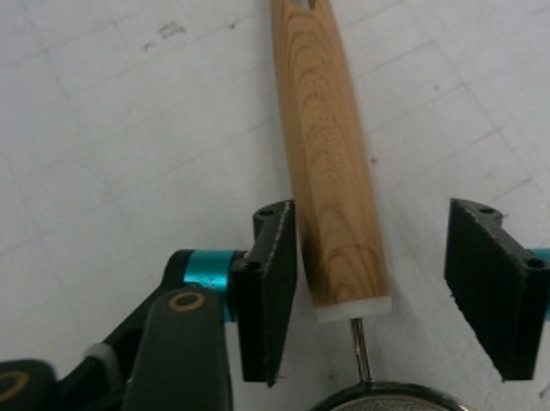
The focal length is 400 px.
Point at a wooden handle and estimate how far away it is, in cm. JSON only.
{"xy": [341, 237], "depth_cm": 10.0}
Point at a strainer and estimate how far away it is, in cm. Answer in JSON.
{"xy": [377, 408], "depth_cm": 10.0}
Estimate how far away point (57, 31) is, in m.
0.133
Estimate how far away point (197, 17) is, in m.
0.137
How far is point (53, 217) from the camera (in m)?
0.119
